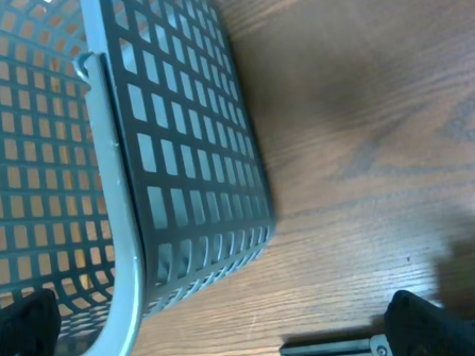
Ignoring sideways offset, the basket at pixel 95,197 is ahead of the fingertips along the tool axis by 31cm.
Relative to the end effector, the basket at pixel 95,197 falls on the left.
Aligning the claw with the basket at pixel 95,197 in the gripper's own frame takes 16cm to the left and 13cm down.
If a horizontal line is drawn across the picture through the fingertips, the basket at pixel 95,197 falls above it.
